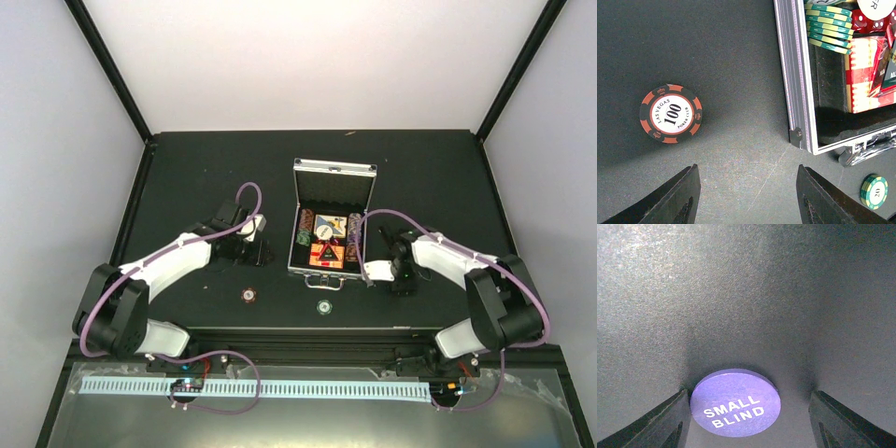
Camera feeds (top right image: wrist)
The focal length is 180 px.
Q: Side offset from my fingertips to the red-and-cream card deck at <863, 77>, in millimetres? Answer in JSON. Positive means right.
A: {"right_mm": 103}
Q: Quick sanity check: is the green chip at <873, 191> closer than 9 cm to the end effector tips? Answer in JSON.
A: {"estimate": false}
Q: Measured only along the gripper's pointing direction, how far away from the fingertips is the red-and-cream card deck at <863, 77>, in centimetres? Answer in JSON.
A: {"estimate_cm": 9.0}
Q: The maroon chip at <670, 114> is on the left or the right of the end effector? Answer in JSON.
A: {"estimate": "left"}
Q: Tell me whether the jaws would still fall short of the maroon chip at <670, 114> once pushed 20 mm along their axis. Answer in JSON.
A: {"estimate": true}
